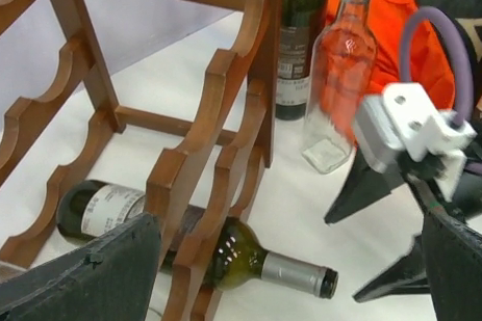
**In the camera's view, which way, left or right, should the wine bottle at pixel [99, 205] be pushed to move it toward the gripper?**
right

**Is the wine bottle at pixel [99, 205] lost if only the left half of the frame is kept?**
no

